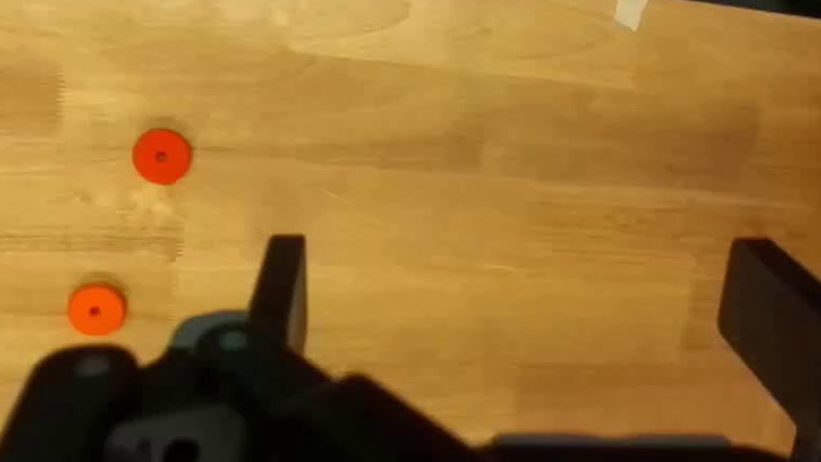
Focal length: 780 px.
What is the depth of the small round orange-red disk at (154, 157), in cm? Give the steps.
True size: about 3.7 cm
Endpoints: (132, 157), (190, 157)
Size in pixels = 190 - 132 = 58 px
Distance from the camera = focal length * true size / size in pixels = 780 * 3.7 / 58 = 49.8 cm
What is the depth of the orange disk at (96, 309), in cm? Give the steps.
True size: about 3.6 cm
Endpoints: (68, 309), (125, 309)
Size in pixels = 125 - 68 = 57 px
Distance from the camera = focal length * true size / size in pixels = 780 * 3.6 / 57 = 49.3 cm
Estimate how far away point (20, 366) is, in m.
0.53
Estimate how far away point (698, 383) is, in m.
0.67
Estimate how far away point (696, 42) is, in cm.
60.1
